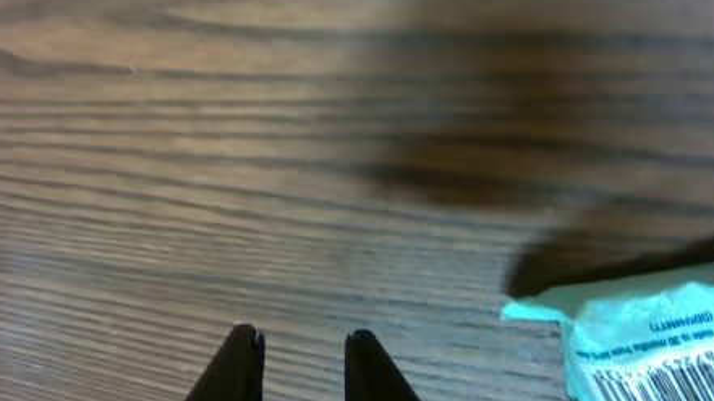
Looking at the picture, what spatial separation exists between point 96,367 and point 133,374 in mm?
16

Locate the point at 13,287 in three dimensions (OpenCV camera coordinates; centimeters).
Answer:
(-11.8, 3.0, 17.3)

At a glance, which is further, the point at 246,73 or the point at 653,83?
the point at 246,73

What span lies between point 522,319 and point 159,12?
0.378 feet

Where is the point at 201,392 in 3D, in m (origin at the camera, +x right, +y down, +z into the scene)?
(-0.021, 0.025, 0.070)

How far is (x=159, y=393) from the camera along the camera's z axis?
169 millimetres

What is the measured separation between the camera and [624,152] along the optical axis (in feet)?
0.36

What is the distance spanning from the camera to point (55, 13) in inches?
5.31

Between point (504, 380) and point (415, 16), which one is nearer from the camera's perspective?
point (415, 16)

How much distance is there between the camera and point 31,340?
179mm

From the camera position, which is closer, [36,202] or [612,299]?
[612,299]

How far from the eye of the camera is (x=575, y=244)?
0.385ft

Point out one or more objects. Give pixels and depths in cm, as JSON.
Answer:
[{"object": "green packet", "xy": [688, 366], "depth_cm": 10.8}]

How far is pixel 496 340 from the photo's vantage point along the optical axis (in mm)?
130

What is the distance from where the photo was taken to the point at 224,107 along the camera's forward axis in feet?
0.43

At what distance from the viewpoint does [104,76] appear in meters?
0.14

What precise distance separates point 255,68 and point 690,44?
0.296ft

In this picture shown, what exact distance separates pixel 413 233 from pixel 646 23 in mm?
64
